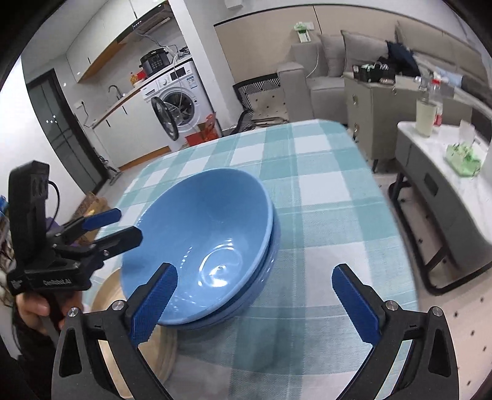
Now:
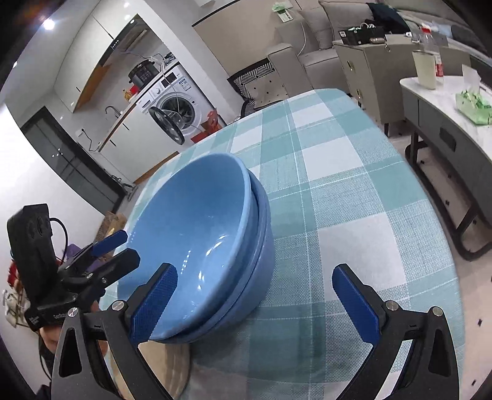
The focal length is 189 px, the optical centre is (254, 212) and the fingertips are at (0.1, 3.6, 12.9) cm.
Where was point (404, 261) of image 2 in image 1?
[373, 282]
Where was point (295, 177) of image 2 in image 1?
[290, 199]
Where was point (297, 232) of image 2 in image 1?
[286, 247]
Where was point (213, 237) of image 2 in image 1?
[212, 239]
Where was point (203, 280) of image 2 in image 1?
[203, 277]
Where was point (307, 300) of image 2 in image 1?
[290, 304]
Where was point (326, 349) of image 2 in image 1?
[304, 346]
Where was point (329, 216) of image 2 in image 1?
[315, 238]
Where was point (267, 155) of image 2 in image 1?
[266, 174]
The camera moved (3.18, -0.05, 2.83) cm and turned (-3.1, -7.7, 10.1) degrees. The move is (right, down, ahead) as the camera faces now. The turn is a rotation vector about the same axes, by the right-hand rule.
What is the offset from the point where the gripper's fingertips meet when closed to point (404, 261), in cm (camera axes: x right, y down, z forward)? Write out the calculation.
Match in image 1: (373, 282)
Lens distortion: too large to triangulate
Estimated depth: about 12.3 cm
Right of the camera: about 13.2 cm
Down from the camera: about 4.3 cm
Offset = (right, down, depth) - fingertips = (13.2, 4.3, 12.3) - (0.1, 3.6, 12.9) = (13.1, 0.7, -0.6) cm
Between the fingers? no
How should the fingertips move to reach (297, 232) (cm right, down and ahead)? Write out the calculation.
Match in image 1: (286, 247)
Lens distortion: small
Corrected for the turn = (286, 247) rotated by (3.1, 7.7, -10.1) degrees = (317, 229)
Parallax in x = 317 - 297 = 20 px
Pixels from centre = 317 - 254 = 63 px
Depth = (focal length * move right - pixels from centre * move ahead) / parallax = (189 * 3.18 - 63 * 2.83) / 20 = (601.02 - 178.29) / 20 = 422.73 / 20 = 21.1 cm
Right of the camera = (x - centre x) * depth / focal length = (297 - 254) * 21.1 / 189 = 4.8 cm
Down from the camera = (y - centre y) * depth / focal length = (232 - 212) * 21.1 / 189 = 2.2 cm
Offset = (right, down, depth) - fingertips = (4.8, 2.2, 21.1) - (0.1, 3.6, 12.9) = (4.7, -1.4, 8.2) cm
Between the fingers? no
